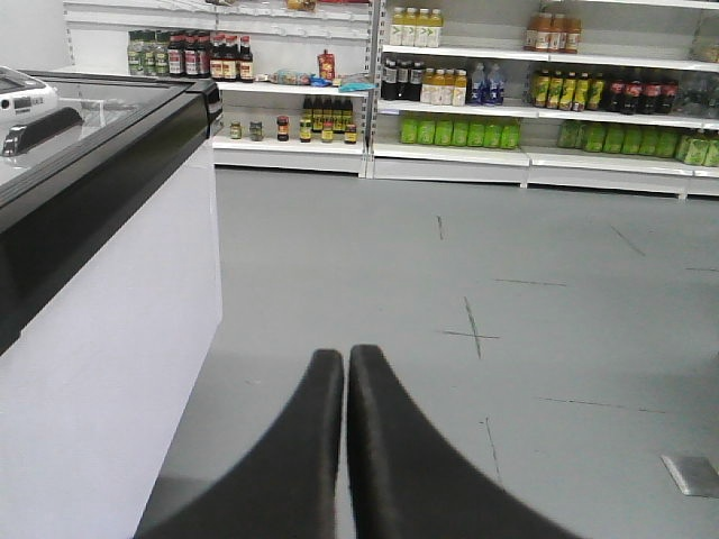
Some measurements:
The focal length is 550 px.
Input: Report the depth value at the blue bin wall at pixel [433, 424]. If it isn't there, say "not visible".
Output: not visible
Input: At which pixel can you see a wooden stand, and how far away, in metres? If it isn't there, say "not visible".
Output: not visible
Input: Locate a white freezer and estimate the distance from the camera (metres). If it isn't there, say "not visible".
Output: [111, 338], 0.64 m
